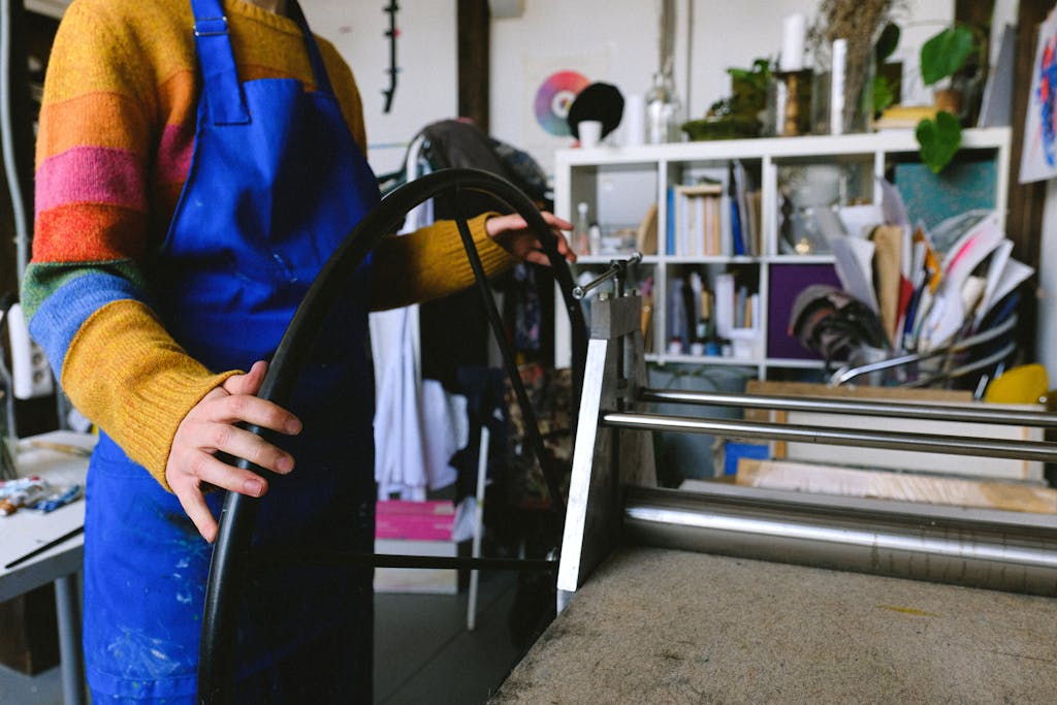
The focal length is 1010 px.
Say which is nearer to the lens: the spot at column 219, row 352 or the purple box on shelf. the spot at column 219, row 352
Say which is nearer to the lens: the glass bottle at column 662, row 111 or the spot at column 181, row 148. the spot at column 181, row 148
Report the point-to-point distance between the purple box on shelf at column 785, row 305 and the white candle at column 837, row 87. 0.65 metres
i need the depth for the hanging garment at column 410, row 397 3.00 metres
How far is it from the spot at column 181, row 148 over to the glass bottle at column 662, row 111? 2.02 metres
